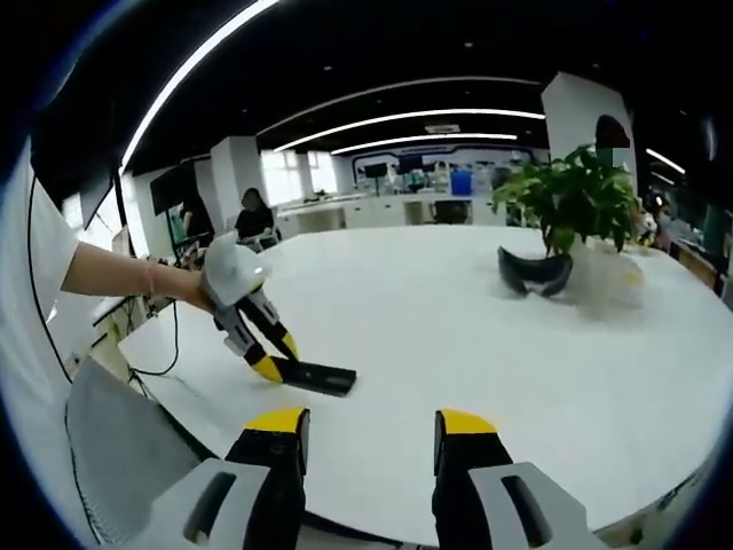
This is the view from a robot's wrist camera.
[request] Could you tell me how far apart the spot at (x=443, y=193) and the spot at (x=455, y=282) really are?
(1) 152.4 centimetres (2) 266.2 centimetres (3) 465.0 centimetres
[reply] (2)
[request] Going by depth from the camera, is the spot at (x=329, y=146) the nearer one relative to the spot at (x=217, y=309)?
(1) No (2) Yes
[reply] (1)
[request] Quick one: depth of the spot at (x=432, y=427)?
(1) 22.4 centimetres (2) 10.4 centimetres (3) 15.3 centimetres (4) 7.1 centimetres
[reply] (1)
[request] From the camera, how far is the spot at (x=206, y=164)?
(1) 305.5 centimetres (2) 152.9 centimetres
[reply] (1)
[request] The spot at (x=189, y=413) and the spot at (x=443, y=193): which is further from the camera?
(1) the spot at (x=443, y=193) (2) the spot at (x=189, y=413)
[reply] (1)
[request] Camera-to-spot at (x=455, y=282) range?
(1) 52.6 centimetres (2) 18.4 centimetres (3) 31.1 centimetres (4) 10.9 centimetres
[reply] (1)
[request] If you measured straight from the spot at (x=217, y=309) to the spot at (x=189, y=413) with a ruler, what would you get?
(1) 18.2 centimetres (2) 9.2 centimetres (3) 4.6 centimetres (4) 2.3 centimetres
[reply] (1)
